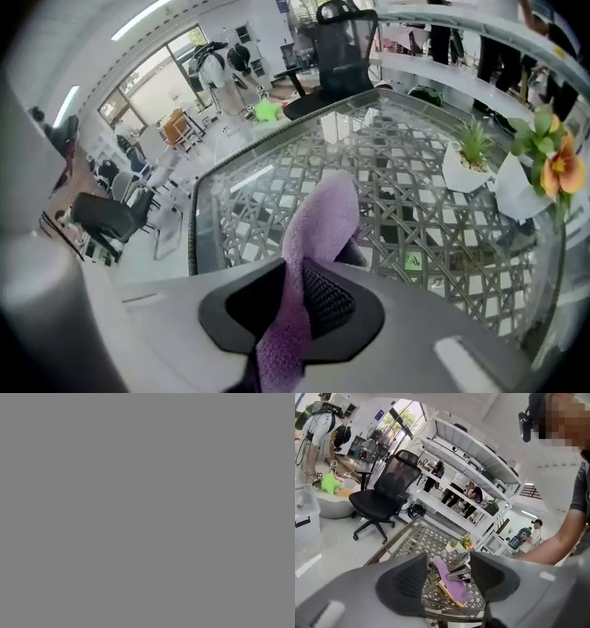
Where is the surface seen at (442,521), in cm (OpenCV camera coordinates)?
(-0.8, 25.6, 206.3)

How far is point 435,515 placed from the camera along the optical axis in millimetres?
2039

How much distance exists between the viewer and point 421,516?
5.226 ft

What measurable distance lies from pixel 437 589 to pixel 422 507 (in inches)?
56.64

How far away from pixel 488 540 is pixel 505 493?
1278 millimetres

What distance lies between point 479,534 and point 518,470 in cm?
174.8

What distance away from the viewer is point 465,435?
1.010 metres

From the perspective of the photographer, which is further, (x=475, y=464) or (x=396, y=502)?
(x=475, y=464)

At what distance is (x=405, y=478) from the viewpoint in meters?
1.073

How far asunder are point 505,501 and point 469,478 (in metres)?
0.859

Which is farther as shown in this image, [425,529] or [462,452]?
[462,452]

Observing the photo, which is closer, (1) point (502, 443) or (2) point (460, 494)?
(2) point (460, 494)

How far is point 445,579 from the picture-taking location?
296 mm

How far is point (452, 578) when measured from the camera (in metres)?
0.278

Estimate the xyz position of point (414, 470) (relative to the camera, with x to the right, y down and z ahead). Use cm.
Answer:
(-38.0, -54.2, 108.9)

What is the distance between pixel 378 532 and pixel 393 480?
0.764 m

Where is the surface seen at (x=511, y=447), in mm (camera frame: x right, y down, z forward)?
(1612, -1528, 1407)

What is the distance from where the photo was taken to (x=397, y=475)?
41.09 inches

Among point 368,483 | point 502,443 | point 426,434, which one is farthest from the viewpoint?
point 426,434

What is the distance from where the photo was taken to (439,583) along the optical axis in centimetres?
29.1

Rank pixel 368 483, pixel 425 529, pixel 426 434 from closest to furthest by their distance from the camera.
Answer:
pixel 425 529 → pixel 368 483 → pixel 426 434

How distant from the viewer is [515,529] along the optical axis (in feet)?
12.766

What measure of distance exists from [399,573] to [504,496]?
162.3 centimetres
